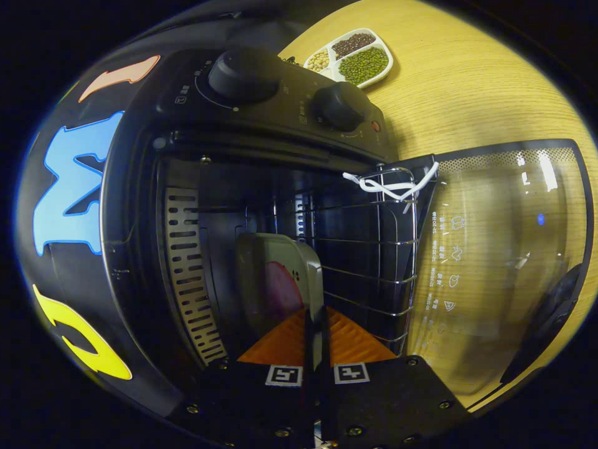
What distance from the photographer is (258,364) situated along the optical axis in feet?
0.214

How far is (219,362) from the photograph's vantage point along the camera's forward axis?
0.211 feet

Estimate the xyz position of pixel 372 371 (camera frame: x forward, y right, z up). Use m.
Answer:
(0.055, 0.029, -0.068)

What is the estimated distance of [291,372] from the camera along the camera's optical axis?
6.0 cm

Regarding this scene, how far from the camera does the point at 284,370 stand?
0.204 feet

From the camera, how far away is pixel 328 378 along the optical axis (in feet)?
0.182

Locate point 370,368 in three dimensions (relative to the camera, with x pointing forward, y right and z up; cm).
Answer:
(5.7, 2.9, -6.8)

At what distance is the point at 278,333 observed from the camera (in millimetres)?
108

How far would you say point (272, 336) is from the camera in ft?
0.341

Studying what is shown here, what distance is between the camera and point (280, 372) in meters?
0.060

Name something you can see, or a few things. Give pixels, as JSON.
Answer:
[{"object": "glass door", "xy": [502, 249]}, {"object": "flat tray", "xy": [291, 256]}, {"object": "white cord", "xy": [390, 184]}, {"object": "wire rack", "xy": [369, 249]}, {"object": "electric oven", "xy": [260, 125]}]
